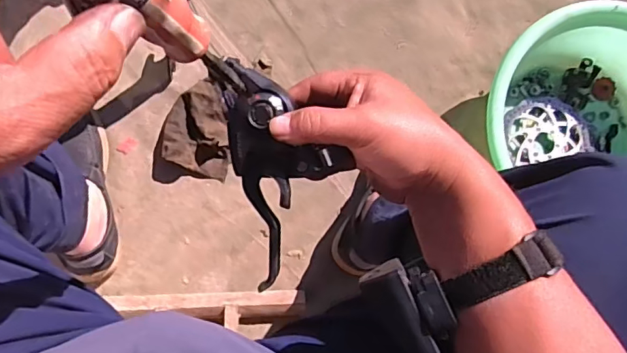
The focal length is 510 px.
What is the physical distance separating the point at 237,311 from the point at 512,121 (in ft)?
1.74

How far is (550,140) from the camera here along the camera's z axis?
2.710 feet

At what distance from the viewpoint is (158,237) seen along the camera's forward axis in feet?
2.53

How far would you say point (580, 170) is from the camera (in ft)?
1.21

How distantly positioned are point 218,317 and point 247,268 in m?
0.09

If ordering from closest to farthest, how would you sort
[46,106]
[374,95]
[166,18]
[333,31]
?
[46,106]
[166,18]
[374,95]
[333,31]

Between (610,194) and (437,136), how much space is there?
13.7cm

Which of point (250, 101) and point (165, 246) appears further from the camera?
point (165, 246)

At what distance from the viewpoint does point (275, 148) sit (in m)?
0.34

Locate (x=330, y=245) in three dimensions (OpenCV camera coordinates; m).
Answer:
(0.026, 0.108, 0.794)

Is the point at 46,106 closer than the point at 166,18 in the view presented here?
Yes

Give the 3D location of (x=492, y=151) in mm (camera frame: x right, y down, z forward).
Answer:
(248, -34, 700)

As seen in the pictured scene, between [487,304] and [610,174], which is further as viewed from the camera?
[610,174]

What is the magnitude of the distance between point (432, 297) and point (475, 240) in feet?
0.14

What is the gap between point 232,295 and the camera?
0.76 m

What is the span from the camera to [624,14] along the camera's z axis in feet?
2.41

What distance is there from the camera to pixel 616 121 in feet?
2.78

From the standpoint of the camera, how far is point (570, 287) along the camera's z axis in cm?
30.1

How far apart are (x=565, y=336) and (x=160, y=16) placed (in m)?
0.27

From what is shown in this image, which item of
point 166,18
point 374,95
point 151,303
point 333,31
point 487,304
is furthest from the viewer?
point 333,31

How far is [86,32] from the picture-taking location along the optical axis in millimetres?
173

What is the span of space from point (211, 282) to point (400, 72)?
445 millimetres

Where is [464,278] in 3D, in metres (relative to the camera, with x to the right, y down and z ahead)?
(0.093, 0.062, 0.309)
